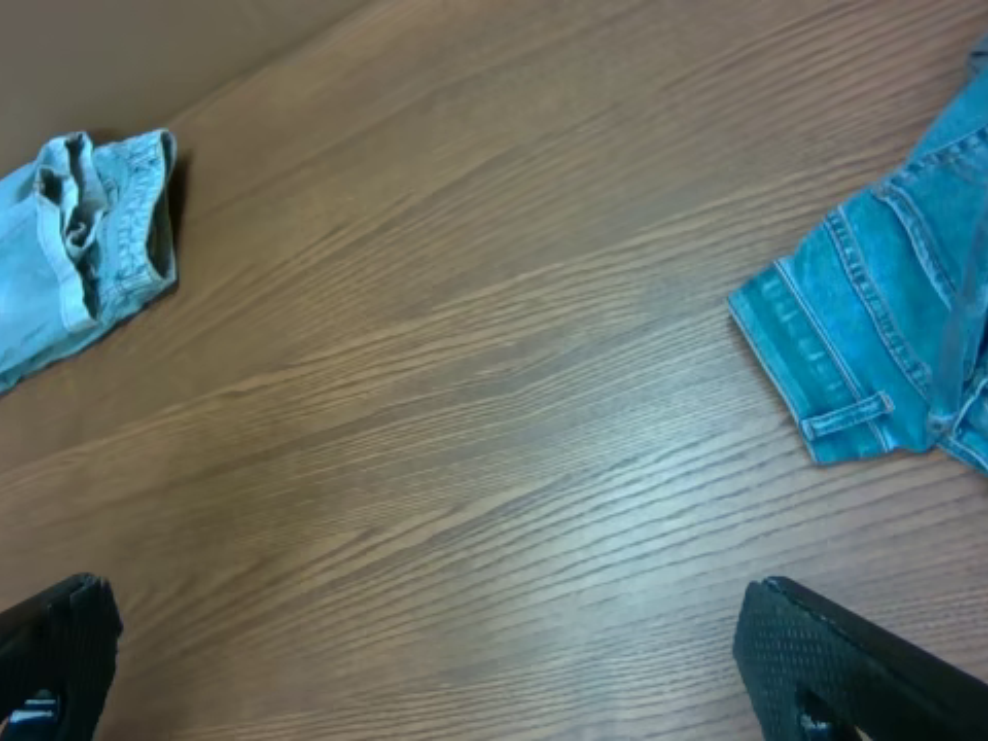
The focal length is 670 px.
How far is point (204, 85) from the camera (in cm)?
76.7
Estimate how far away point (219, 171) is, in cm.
72.6
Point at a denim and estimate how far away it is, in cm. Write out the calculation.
Pixel: (73, 225)
Opposite edges: (60, 136), (64, 356)
Span in the image = √((64 - 60)² + (356 - 136)²) = 220 px
Actual span ≈ 24.2 cm
Depth = focal length · actual span / span in the image = 670 · 24.2 / 220 = 73.7 cm
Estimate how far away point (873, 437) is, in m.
0.39
